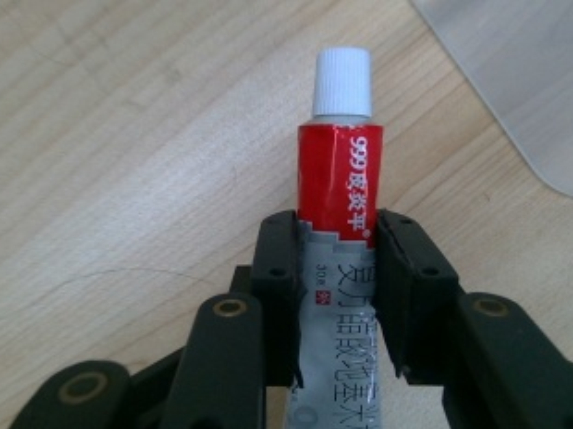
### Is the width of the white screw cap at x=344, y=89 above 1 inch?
nope

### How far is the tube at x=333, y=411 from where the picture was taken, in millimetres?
about 94 millimetres

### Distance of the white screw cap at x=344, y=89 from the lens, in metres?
about 0.091 metres

